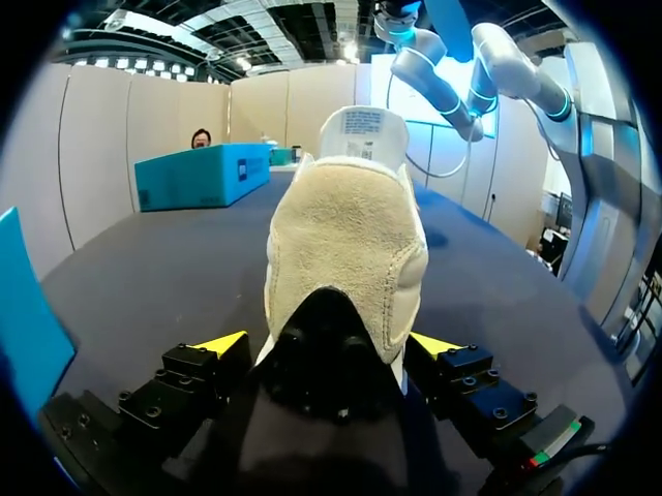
**Question:** What depth would a depth sensor at the camera report for pixel column 514, row 226? A rough figure will do. Spell it out.
**Answer:** six feet

**Question:** How far into the scene is pixel column 478, row 157, counting from the camera? A rough figure will do. Spell it out.
**Answer:** six feet

**Question:** distance camera pixel column 182, row 121
A rough figure will do. Spell it out.
**Answer:** six feet

**Question:** Depth-wise, which is further back, pixel column 220, row 86 or pixel column 281, row 406?
**Answer:** pixel column 220, row 86

